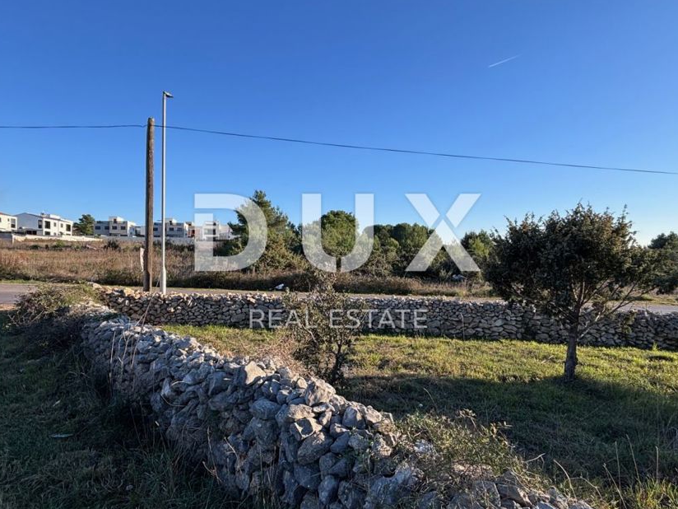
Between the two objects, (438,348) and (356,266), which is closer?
(438,348)

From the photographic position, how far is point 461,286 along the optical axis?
1903 centimetres

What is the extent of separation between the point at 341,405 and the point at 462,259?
52.4 feet

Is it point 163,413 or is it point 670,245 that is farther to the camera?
point 670,245

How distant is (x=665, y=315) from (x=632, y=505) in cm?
1184

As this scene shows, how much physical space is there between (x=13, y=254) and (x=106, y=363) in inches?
886

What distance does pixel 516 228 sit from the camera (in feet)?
25.4

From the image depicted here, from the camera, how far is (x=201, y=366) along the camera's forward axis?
4.00 meters

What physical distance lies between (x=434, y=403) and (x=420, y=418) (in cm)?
311

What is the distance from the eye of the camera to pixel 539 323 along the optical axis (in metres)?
11.6

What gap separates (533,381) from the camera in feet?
23.9

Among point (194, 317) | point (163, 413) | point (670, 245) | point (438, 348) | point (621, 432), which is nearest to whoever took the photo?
point (163, 413)

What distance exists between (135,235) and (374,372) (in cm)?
7984

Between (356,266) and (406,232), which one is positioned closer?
(356,266)

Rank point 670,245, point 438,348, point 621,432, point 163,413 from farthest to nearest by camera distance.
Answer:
point 438,348, point 670,245, point 621,432, point 163,413

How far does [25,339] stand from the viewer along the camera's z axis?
741 centimetres

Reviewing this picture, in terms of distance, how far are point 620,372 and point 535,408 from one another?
148 inches

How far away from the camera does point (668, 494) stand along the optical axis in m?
2.96

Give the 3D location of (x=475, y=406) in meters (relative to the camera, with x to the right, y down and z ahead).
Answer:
(1.92, 2.16, 5.62)

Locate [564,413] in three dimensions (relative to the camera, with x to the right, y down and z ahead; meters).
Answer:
(3.14, 2.24, 5.54)

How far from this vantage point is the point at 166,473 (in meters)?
3.11

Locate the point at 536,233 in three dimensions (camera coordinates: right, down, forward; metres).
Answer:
(3.66, -0.36, 7.48)

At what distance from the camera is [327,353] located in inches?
250
